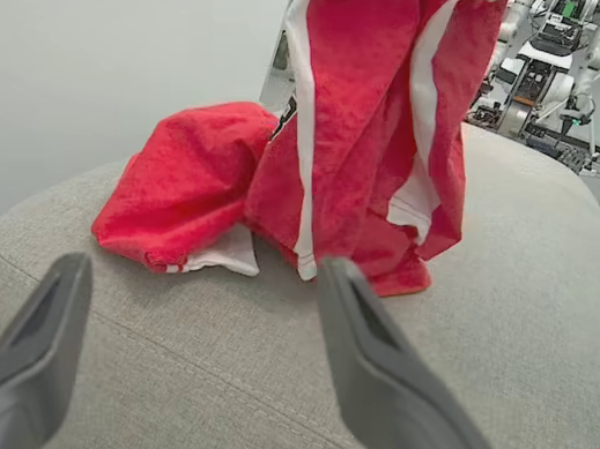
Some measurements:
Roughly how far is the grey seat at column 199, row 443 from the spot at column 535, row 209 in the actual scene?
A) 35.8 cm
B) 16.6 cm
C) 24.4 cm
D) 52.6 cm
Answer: D
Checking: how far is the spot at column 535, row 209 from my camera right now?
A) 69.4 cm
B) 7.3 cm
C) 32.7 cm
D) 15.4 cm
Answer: A
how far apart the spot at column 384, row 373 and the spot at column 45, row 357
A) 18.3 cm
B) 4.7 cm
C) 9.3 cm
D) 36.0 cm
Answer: B
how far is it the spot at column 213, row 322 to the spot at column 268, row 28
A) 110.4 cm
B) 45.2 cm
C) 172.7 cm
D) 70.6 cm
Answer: A
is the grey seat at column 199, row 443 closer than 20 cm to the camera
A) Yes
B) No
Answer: B
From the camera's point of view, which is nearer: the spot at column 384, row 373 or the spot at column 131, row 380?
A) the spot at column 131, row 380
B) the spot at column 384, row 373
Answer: B
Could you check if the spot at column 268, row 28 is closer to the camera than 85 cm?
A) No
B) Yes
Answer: A
